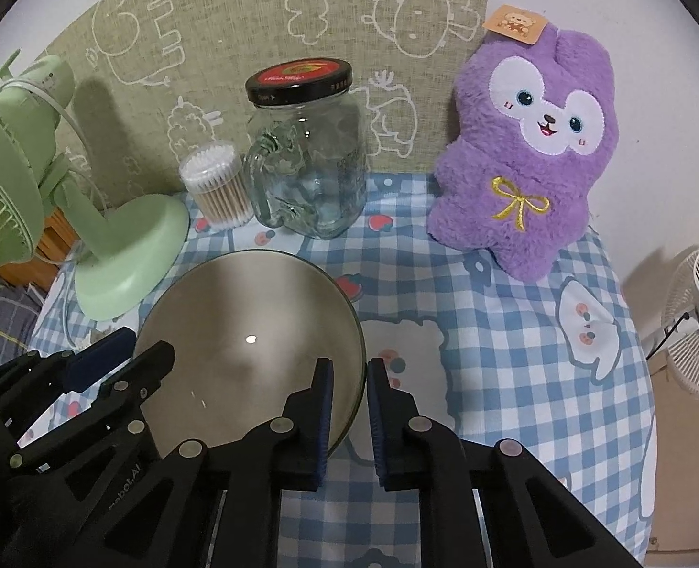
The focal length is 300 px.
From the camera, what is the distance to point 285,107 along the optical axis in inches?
6.02

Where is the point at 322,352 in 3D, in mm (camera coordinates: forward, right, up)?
(149, -14, -35)

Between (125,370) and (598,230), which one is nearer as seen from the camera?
(125,370)

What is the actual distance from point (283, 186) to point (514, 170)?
16.1 cm

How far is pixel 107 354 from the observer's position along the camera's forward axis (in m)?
0.12

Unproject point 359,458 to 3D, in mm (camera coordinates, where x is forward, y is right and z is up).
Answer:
(157, 6, -106)

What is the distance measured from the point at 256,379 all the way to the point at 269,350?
20mm

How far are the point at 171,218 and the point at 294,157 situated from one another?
0.17 m

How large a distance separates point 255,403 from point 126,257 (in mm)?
211

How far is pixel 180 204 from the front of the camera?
28.7cm

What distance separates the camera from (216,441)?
13.5 cm

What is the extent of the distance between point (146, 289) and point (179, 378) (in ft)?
0.45

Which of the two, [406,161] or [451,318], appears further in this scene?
[406,161]

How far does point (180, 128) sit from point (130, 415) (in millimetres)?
287

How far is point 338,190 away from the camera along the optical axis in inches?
8.53

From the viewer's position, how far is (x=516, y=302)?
208 millimetres

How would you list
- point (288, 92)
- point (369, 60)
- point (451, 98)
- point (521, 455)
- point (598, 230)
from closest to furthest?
point (521, 455), point (288, 92), point (369, 60), point (451, 98), point (598, 230)

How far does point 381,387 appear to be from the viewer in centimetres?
9.9

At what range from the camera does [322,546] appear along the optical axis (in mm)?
125

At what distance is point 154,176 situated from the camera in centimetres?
29.5

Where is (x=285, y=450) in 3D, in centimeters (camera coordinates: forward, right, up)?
(7.0, -1.7, -4.5)

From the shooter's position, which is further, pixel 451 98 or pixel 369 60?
pixel 451 98

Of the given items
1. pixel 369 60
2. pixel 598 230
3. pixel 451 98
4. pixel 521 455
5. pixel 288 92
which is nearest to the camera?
pixel 521 455
